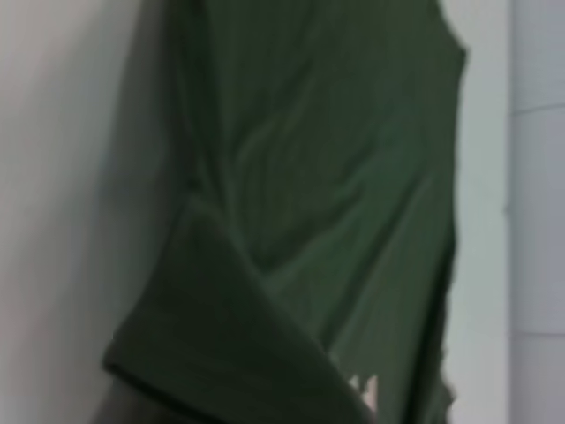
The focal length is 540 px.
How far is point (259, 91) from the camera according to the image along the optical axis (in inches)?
14.52

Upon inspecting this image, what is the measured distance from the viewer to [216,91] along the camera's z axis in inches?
12.98

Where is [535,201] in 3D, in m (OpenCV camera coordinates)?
(0.425, -0.022, 0.894)

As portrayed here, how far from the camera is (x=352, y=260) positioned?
455mm

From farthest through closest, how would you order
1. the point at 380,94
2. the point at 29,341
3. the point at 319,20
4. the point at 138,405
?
the point at 380,94 > the point at 319,20 > the point at 138,405 > the point at 29,341

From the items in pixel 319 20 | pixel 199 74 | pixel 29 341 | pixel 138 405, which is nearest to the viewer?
pixel 29 341

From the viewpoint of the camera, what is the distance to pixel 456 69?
721 millimetres

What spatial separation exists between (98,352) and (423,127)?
46.5 centimetres

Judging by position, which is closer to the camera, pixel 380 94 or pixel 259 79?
pixel 259 79

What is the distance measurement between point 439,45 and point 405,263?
0.298 m

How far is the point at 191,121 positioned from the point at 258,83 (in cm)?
7.9

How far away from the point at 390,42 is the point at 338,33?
11.1cm

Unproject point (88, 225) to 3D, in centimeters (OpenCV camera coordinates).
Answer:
(-8.9, 0.5, 25.6)

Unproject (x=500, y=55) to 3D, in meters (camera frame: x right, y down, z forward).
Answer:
(0.381, -0.273, 0.927)

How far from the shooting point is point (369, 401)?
463 mm

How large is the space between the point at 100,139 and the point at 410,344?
0.384 metres

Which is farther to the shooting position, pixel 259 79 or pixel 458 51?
pixel 458 51

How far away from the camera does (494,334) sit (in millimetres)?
786

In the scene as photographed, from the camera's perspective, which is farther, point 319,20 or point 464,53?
point 464,53

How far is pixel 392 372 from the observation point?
0.498 metres

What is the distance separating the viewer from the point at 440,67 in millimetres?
669

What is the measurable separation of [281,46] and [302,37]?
0.033 m

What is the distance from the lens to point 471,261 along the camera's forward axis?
0.724 m
